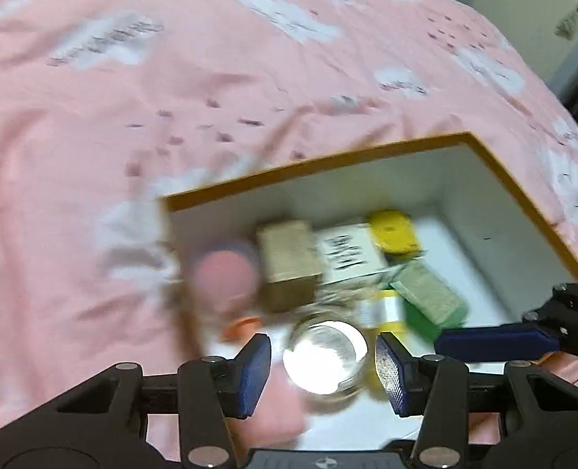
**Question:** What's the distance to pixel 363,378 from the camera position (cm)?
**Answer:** About 29.0 centimetres.

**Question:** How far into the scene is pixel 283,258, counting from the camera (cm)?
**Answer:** About 31.0 centimetres.

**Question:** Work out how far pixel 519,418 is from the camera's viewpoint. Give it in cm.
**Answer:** About 6.4 centimetres.

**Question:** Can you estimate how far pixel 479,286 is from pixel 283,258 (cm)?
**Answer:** About 21.7 centimetres.

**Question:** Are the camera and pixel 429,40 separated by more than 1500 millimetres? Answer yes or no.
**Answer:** No.

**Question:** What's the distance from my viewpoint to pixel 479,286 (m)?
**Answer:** About 0.376 metres.

